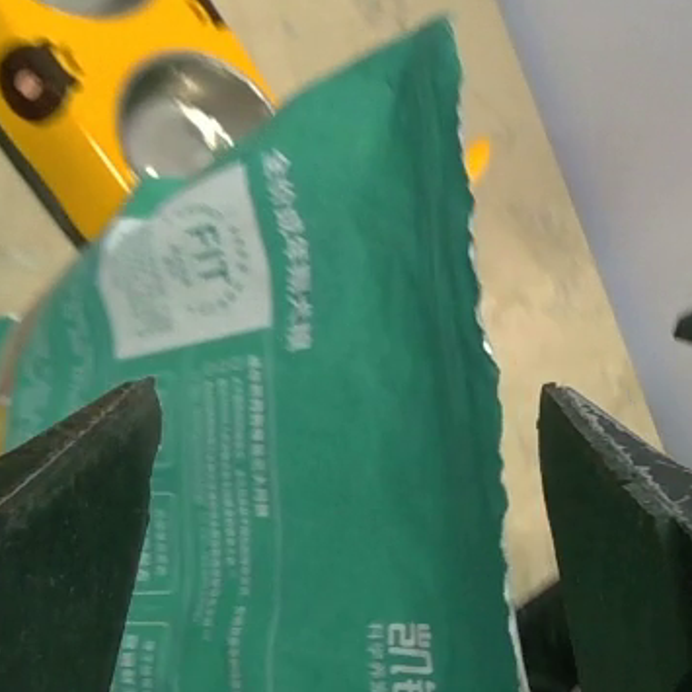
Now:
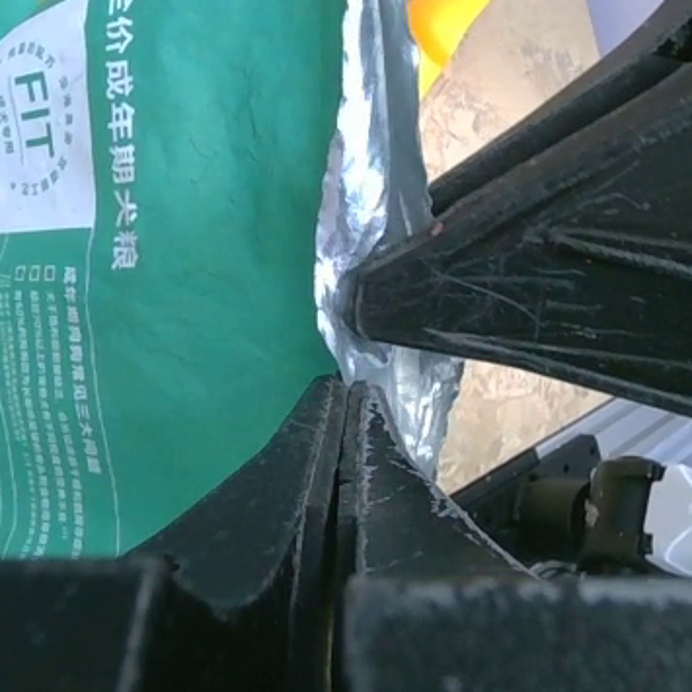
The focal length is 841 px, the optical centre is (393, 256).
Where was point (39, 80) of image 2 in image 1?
[210, 230]
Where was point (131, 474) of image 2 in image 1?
[304, 506]
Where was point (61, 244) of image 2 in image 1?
[244, 342]
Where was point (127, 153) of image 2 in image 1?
[303, 270]
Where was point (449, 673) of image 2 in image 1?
on the gripper
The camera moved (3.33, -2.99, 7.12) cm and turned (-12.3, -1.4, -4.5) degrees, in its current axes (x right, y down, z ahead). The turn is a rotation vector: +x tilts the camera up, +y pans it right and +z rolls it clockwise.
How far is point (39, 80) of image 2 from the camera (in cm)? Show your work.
In image 1: (210, 230)
Lens distortion: small
Corrected for the turn = (210, 230) rotated by (12.3, 1.4, 4.5) degrees = (236, 32)
Shift in x = 236 − 39 = 197 px
Pixels from centre = 236 − 393 = -157 px
Depth = (focal length × move right − pixels from centre × move ahead) / shift = (841 × 3.33 − (-157) × 7.12) / 197 = (2800.53 − (-1117.84)) / 197 = 3918.37 / 197 = 19.9 cm
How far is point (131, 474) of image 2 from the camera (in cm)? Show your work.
In image 1: (304, 506)
Lens distortion: small
Corrected for the turn = (304, 506) rotated by (12.3, 1.4, 4.5) degrees = (316, 312)
Shift in x = 316 − 131 = 185 px
Pixels from centre = 316 − 393 = -77 px
Depth = (focal length × move right − pixels from centre × move ahead) / shift = (841 × 3.33 − (-77) × 7.12) / 185 = (2800.53 − (-548.24)) / 185 = 3348.77 / 185 = 18.1 cm
